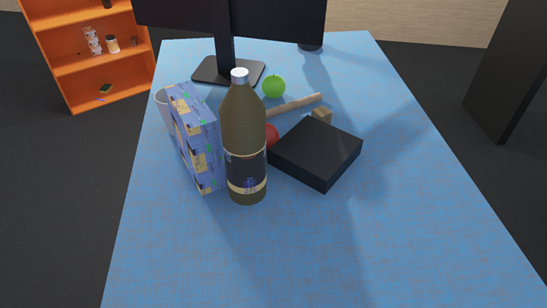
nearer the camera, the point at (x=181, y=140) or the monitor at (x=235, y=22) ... point at (x=181, y=140)
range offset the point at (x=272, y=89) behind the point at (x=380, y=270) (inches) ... 14
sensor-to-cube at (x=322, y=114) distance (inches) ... 38
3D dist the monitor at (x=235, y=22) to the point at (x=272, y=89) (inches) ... 9
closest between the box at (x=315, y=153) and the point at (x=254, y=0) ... box at (x=315, y=153)
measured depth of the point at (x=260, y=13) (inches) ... 40
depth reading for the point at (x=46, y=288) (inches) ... 64
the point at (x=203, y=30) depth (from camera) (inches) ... 44
